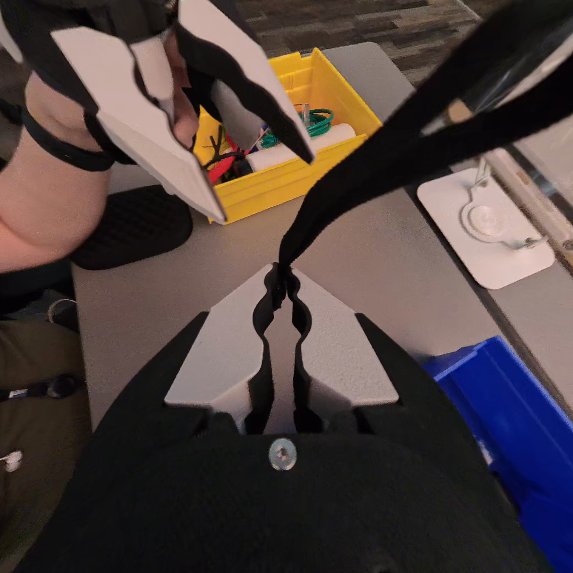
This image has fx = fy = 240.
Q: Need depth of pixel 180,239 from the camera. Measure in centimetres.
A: 38.1 centimetres
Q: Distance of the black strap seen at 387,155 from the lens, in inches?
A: 2.6 inches
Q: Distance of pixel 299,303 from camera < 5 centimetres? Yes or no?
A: No
